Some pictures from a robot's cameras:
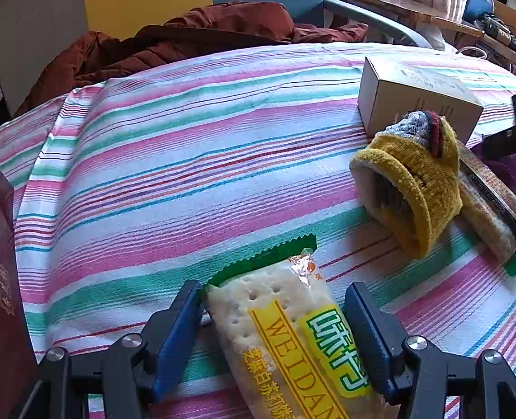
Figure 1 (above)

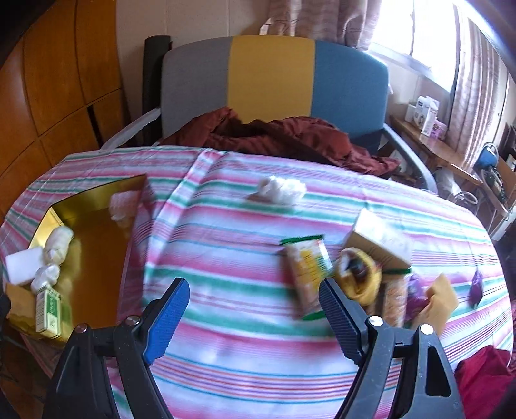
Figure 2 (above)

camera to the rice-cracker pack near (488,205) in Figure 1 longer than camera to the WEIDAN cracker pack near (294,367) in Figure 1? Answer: yes
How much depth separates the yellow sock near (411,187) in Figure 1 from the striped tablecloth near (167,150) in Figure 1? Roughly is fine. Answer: By about 75 mm.
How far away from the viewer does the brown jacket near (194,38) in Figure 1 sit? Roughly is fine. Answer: Its depth is about 375 mm.
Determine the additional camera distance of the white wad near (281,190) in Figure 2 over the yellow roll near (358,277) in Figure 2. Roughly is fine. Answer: That's about 118 mm.
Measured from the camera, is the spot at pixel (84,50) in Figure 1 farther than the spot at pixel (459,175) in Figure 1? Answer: yes
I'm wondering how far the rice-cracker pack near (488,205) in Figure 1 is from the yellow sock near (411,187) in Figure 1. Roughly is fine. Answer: Approximately 76 mm.
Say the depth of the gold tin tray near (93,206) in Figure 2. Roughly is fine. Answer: I'd estimate 293 mm.
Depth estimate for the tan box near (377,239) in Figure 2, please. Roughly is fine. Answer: About 214 mm.
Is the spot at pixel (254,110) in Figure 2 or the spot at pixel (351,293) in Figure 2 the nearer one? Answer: Should be the spot at pixel (351,293) in Figure 2.
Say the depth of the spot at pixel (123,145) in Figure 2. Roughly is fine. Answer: Maybe 661 mm.
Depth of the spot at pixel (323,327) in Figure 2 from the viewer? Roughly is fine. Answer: 189 mm.
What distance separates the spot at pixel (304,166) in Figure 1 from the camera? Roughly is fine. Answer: The depth is 176 mm.
